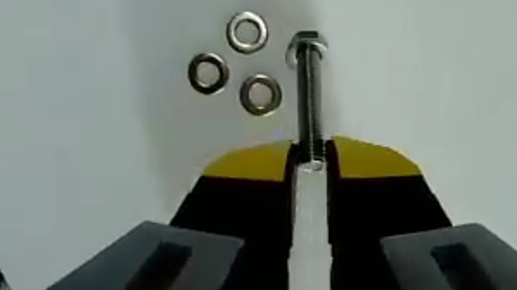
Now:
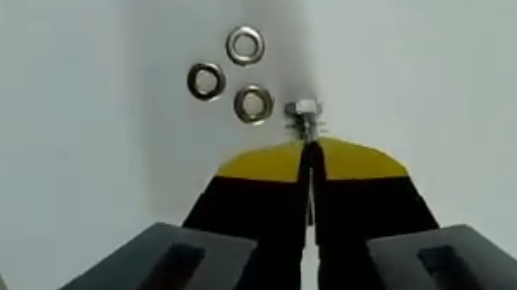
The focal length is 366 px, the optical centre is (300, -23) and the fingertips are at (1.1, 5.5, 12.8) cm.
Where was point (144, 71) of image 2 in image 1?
[145, 69]
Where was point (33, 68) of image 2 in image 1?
[30, 73]
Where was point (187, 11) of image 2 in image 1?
[184, 1]
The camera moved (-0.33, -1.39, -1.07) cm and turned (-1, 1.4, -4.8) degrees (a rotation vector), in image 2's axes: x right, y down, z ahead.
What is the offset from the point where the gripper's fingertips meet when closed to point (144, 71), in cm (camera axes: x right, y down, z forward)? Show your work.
In image 1: (145, 69)
Lens distortion: too large to triangulate
Depth by eye ≈ 16.8 cm
Right of the camera ≈ -7.9 cm
Down from the camera ≈ 4.8 cm
From the fingertips = (right, down, depth) − fingertips = (-7.9, 4.8, 16.8) − (1.1, 5.5, 12.8) = (-9.0, -0.7, 4.0) cm
Between the fingers? no
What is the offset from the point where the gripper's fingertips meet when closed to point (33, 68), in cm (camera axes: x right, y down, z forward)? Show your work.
In image 1: (30, 73)
Lens distortion: too large to triangulate
Depth by eye ≈ 15.8 cm
Right of the camera ≈ -14.8 cm
Down from the camera ≈ 5.1 cm
From the fingertips = (right, down, depth) − fingertips = (-14.8, 5.1, 15.8) − (1.1, 5.5, 12.8) = (-15.9, -0.4, 3.0) cm
Between the fingers? no
